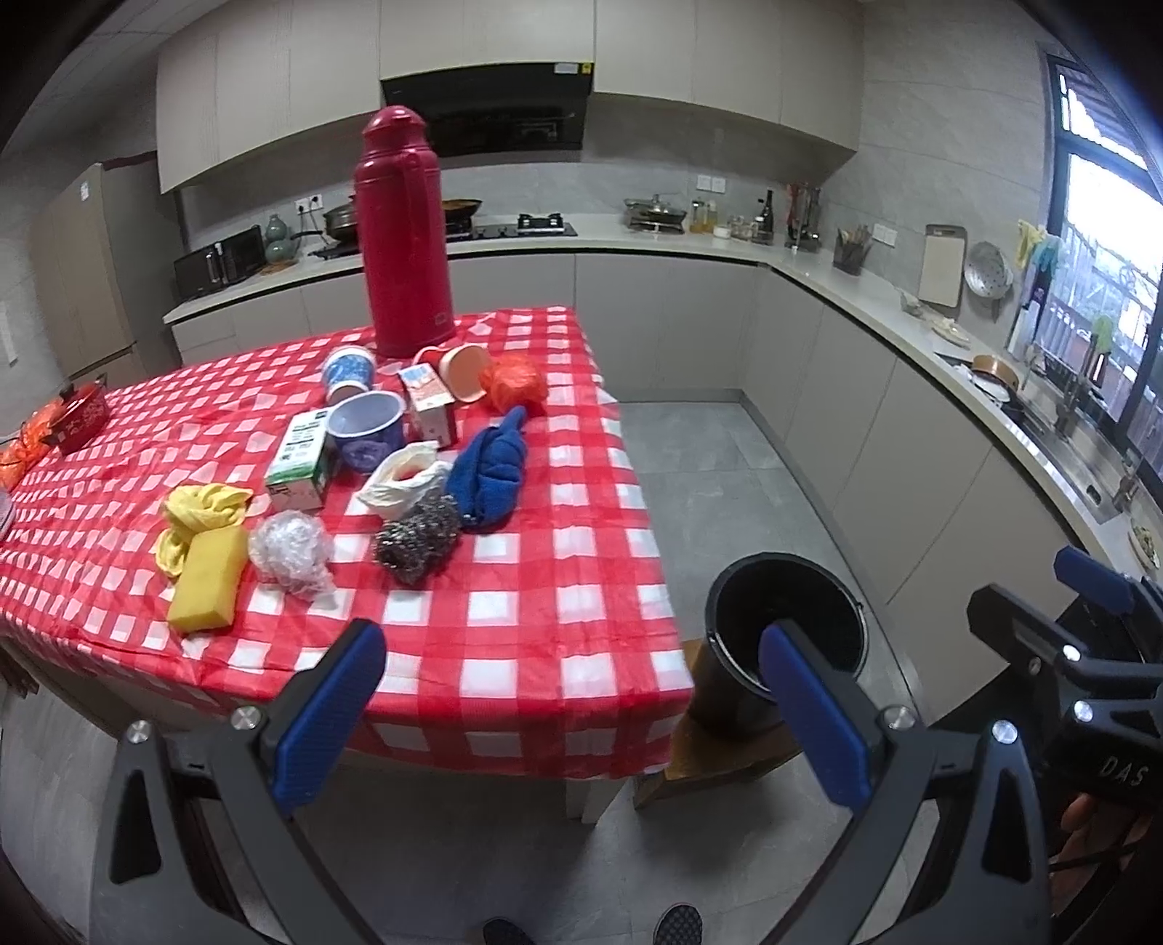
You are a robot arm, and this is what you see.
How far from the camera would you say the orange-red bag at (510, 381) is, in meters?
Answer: 0.447m.
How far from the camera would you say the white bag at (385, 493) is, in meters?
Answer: 0.335m.
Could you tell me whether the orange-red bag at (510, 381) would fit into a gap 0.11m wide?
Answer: Yes.
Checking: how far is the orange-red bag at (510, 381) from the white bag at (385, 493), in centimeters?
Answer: 18.3cm.
